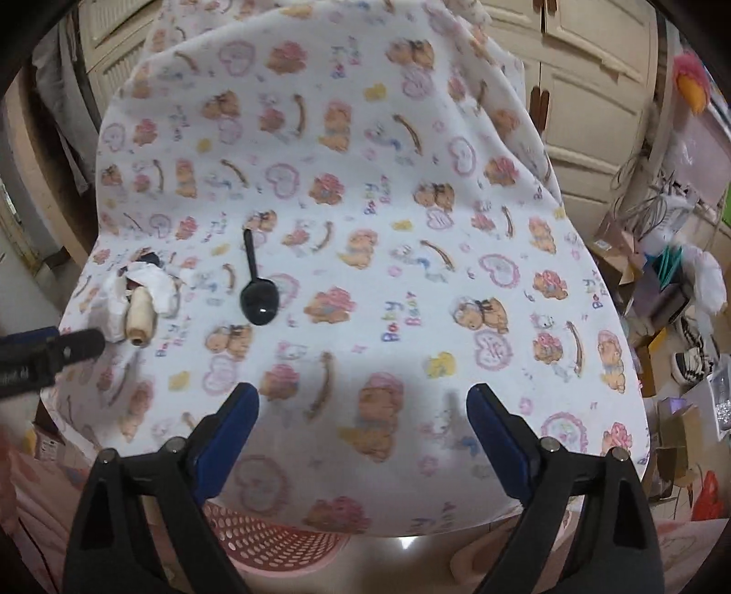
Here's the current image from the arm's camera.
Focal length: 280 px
- Estimate the camera's range to pixel (431,517). Use centimetres. No need to be exact. Answer in JSON.
- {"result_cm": 10}
- Estimate the camera's range to pixel (146,198). Use centimetres. No need to be exact. Answer in JSON.
- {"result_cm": 23}
- Estimate the camera's range to the spoon located at (258,288). Use centimetres. No need to be exact. Answer in JSON.
- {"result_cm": 19}
